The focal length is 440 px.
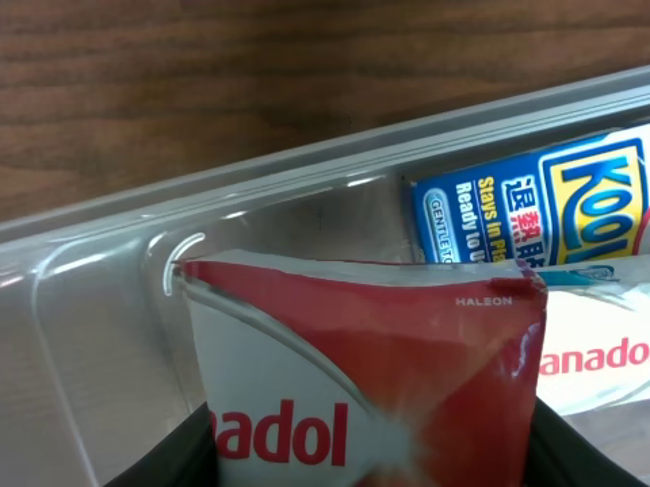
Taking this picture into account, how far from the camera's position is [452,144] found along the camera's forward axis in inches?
7.40

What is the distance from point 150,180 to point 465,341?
161 millimetres

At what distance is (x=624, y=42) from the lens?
183 mm

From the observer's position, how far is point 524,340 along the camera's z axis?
67mm

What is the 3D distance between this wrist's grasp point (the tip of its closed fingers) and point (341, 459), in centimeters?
2.8

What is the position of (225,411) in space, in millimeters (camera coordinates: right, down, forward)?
(-16, 27, 72)

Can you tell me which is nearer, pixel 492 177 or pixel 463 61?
pixel 492 177

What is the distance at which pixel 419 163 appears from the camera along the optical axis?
0.189 meters

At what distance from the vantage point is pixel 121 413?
20.4 cm

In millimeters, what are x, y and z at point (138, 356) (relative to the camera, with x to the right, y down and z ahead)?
(-82, 50, 200)

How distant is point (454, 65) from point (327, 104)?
2.25 inches

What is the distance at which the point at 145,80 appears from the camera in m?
0.185

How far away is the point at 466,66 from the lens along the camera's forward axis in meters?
0.184

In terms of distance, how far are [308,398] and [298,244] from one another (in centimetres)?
12.8

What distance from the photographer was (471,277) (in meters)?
0.072

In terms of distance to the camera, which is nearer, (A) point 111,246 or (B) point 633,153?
(B) point 633,153

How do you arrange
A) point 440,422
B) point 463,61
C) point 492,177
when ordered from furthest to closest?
point 463,61
point 492,177
point 440,422

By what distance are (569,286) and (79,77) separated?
202 mm

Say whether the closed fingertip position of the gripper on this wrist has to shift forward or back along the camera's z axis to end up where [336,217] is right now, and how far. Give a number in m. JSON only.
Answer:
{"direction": "forward", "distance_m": 0.098}

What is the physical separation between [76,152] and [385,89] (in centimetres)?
13.1

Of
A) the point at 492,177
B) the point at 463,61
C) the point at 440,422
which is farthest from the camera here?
the point at 463,61

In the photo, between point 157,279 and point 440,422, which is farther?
point 157,279

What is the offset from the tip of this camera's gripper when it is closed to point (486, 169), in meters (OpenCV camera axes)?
(0.052, -0.061, 0.059)

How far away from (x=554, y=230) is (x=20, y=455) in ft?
0.812

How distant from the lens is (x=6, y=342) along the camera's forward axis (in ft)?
0.653

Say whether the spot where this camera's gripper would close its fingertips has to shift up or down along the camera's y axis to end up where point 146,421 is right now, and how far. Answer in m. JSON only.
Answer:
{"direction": "down", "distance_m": 0.046}

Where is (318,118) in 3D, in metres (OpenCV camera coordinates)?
(-0.002, -0.053, 0.187)
